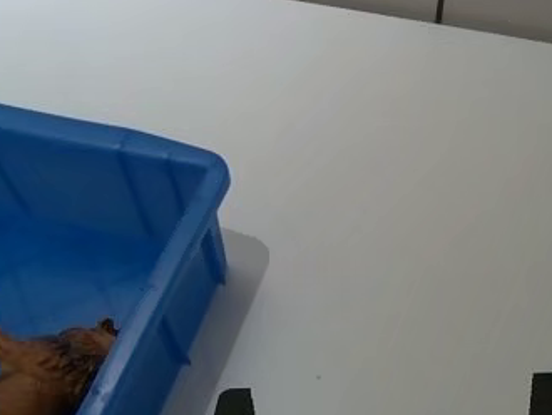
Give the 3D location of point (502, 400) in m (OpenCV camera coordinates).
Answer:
(0.105, 0.090, 0.292)

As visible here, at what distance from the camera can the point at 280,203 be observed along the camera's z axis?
377 millimetres

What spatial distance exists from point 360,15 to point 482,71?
0.331 feet

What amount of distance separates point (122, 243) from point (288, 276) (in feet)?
0.295

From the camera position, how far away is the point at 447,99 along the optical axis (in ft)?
1.371

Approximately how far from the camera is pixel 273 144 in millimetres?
406

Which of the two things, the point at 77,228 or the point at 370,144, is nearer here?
the point at 77,228

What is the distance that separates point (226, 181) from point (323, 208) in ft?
0.291

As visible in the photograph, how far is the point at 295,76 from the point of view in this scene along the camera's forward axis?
0.443 metres

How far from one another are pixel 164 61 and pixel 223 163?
18.6 cm

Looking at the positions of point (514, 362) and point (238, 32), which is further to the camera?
point (238, 32)

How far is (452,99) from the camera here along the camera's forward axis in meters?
0.417

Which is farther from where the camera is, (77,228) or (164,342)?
(77,228)

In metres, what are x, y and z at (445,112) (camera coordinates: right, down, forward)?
(0.108, -0.060, 0.412)

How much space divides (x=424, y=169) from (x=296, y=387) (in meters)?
0.152

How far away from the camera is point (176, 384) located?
0.313m

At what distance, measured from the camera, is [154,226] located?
35.0 centimetres

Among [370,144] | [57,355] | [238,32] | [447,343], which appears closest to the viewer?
[57,355]

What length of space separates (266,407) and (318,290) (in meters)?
0.066

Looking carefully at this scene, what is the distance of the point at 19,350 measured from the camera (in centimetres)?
29.2

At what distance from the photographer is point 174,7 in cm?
49.7

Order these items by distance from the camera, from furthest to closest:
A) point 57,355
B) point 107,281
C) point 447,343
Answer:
point 107,281, point 447,343, point 57,355

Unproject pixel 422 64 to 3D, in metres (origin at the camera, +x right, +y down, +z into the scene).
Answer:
(0.099, -0.097, 0.441)
